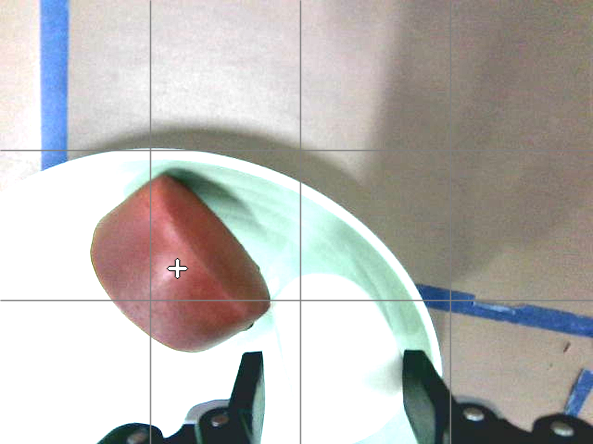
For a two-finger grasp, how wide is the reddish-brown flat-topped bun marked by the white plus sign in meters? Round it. 0.06m, roughly.
